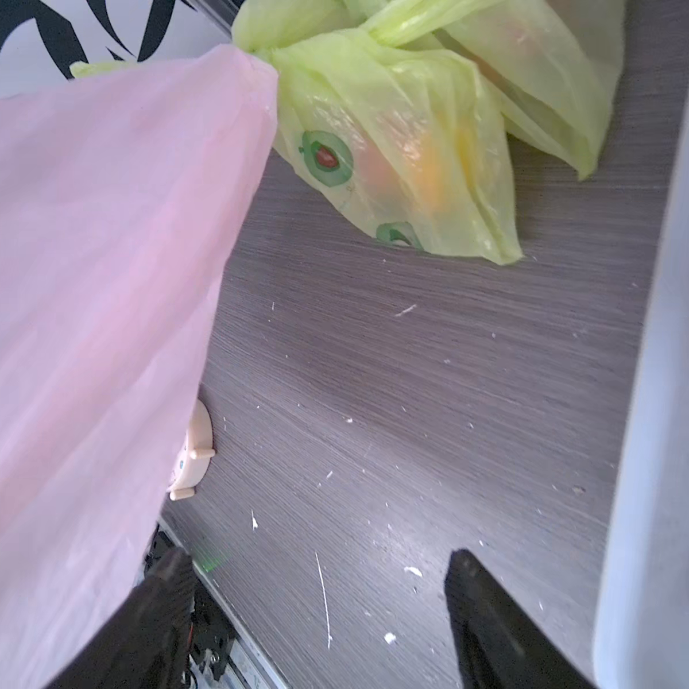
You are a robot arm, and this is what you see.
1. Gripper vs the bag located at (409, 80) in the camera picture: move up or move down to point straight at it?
Up.
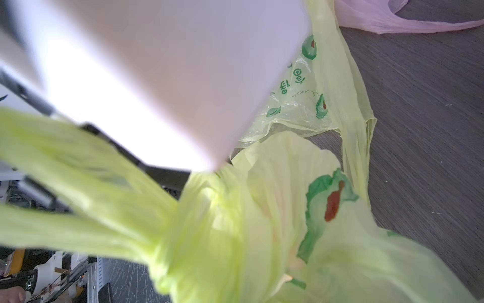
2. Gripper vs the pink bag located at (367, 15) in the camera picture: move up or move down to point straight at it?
Up.
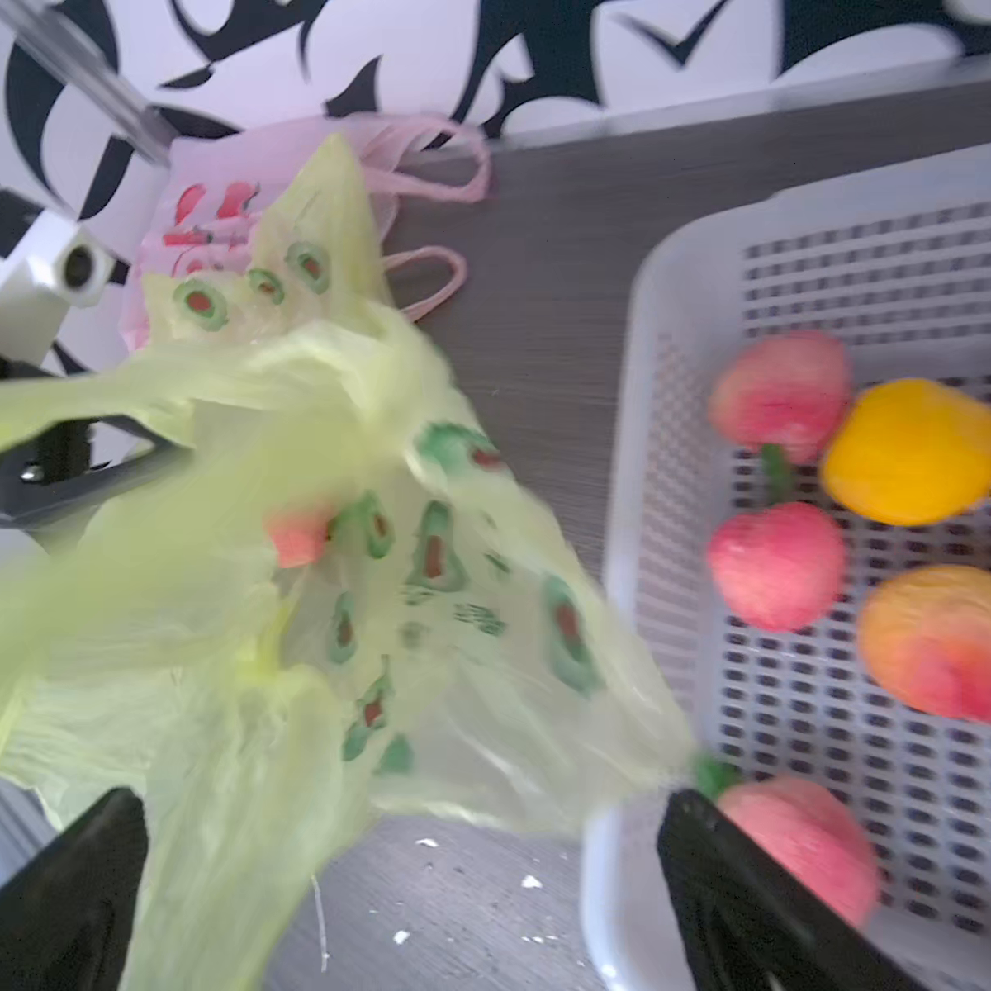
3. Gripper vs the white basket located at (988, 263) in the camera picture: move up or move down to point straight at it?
Up.
